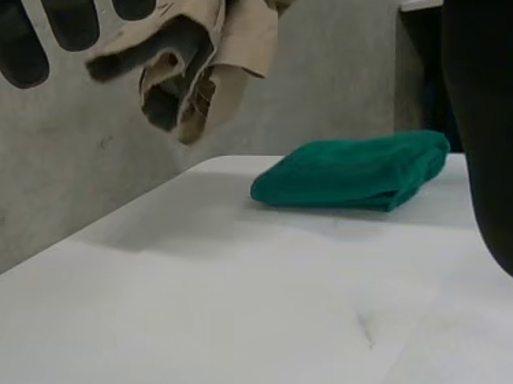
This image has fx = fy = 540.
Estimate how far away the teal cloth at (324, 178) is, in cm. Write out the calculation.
Real size ≈ 23.9 cm
Endpoints: (253, 186), (442, 167)
Apparent size = √((442 - 253)² + (186 - 167)²) = 190 px
Distance = focal length · real size / apparent size = 540 · 23.9 / 190 = 67.9 cm
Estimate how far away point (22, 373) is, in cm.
47.8
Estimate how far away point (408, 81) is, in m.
1.790
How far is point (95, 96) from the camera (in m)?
0.823
